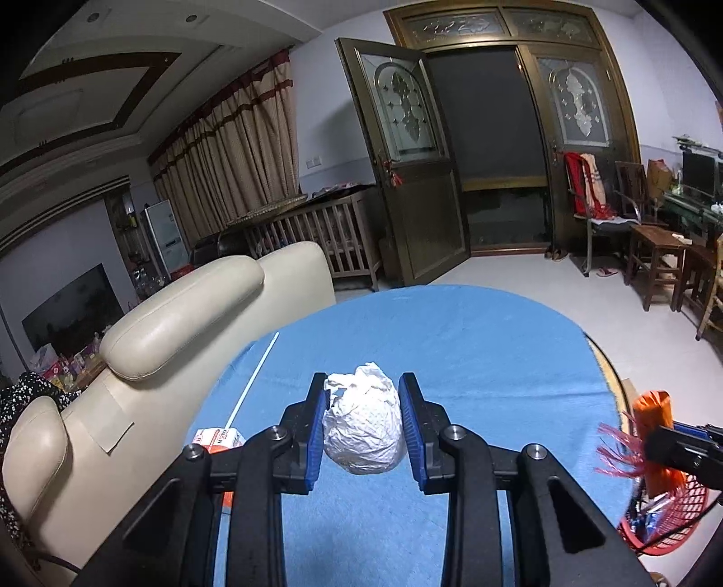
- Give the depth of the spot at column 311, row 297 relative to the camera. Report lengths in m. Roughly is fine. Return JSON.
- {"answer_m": 1.1}
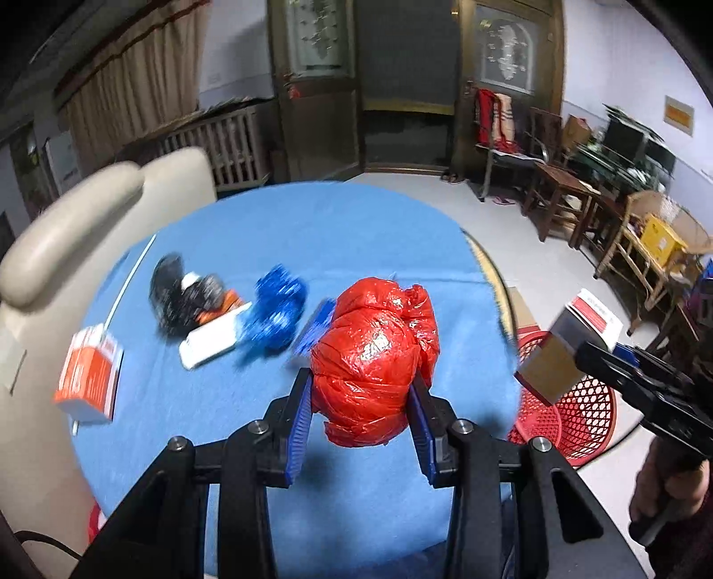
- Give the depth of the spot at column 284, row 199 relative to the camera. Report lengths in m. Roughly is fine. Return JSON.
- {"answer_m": 0.7}
